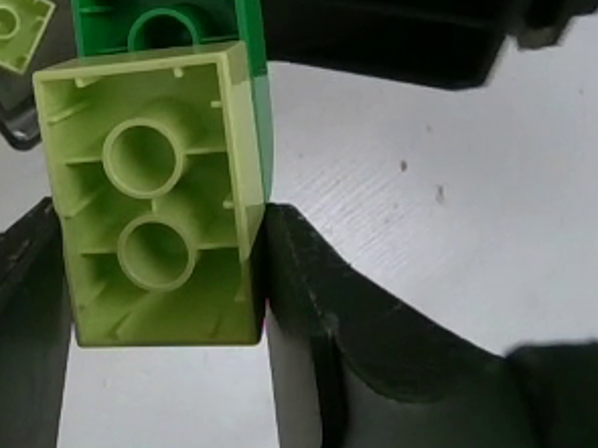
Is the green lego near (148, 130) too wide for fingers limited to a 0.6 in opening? yes
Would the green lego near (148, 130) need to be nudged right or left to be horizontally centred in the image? right
